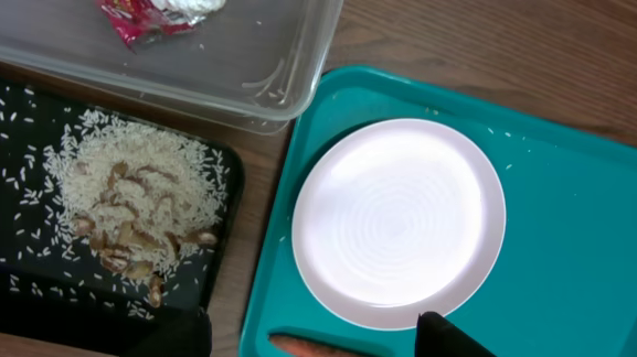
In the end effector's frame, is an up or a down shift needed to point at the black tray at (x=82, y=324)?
down
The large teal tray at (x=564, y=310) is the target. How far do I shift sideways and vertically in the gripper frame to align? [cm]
25.5 right / 18.9 down
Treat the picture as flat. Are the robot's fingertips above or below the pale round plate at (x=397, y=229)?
below
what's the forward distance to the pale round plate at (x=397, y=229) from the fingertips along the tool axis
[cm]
20.2
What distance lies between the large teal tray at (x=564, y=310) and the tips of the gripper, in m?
0.378
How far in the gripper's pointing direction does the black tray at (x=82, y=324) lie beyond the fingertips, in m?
0.158
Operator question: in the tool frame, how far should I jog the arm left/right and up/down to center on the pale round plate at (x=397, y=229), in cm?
7.4 right / 9.1 down
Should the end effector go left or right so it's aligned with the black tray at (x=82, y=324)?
left
